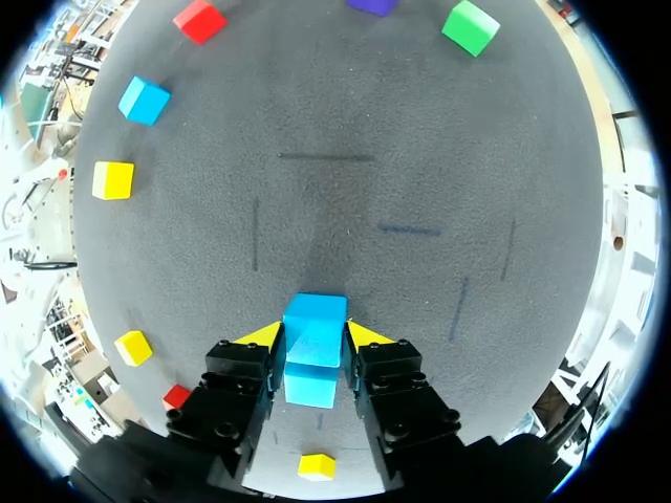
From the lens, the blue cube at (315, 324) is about 9.6 cm away.
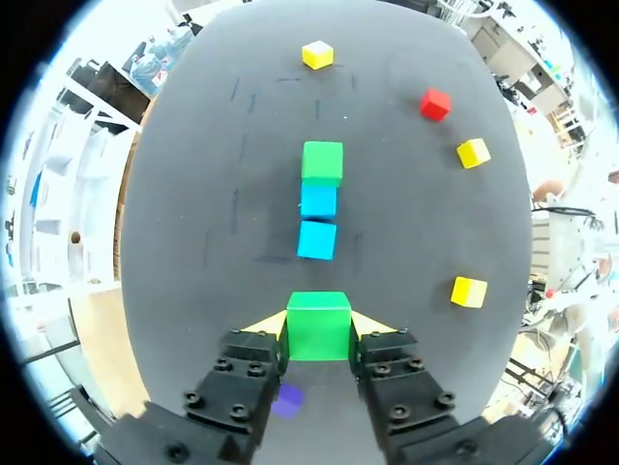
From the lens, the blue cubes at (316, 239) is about 17.5 cm away.
